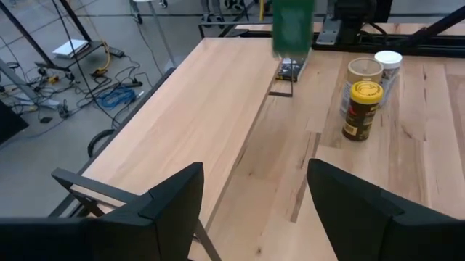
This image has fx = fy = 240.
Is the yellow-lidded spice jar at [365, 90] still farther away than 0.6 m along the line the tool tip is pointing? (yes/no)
no
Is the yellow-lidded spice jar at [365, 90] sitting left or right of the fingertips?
right
